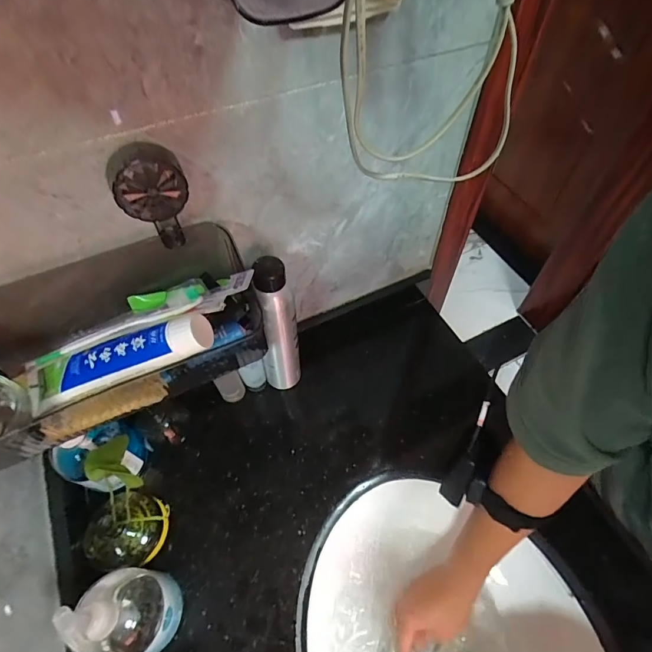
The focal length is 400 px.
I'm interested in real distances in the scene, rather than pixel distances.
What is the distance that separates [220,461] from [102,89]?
1.430ft

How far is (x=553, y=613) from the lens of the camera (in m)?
0.496

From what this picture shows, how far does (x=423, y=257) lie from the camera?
63.5cm

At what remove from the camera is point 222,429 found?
1.882 feet

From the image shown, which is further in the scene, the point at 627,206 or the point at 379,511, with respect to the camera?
the point at 627,206

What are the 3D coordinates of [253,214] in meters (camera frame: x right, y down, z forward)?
(-0.075, -0.117, 0.422)

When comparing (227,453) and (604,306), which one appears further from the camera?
(227,453)

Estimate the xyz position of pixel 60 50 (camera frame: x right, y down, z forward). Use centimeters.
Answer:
(-16.6, -17.2, 26.0)

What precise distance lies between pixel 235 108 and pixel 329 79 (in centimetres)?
8.5

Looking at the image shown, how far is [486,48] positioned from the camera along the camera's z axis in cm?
41.1

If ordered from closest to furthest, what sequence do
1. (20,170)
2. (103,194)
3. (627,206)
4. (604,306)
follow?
(604,306) < (20,170) < (103,194) < (627,206)

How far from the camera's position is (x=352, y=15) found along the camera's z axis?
0.224 m

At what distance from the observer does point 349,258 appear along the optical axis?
0.550 metres

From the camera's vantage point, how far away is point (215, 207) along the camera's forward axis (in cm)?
39.8

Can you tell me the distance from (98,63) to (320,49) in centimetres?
16.0

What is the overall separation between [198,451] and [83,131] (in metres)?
0.408

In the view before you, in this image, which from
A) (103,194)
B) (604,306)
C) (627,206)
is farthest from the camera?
(627,206)

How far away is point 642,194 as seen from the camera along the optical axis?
3.530 ft

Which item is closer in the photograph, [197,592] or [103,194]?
[103,194]

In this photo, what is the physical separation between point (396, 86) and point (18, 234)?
36.2cm

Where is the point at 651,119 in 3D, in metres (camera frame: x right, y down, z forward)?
(0.850, -0.538, 1.009)

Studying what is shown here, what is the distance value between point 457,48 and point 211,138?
25.8 centimetres

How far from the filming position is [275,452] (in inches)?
21.77
